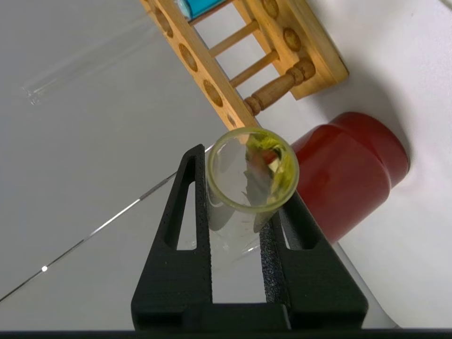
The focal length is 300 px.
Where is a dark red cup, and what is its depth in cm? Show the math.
Pixel: (350, 152)
Edges: (320, 126), (375, 208)
Apparent size = √((375 - 320)² + (208 - 126)²) = 99 px
Actual size ≈ 7.2 cm
Distance = focal length · actual size / apparent size = 300 · 7.2 / 99 = 21.8 cm
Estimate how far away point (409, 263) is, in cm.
31.6
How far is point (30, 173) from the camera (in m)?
0.38
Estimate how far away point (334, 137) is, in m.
0.22
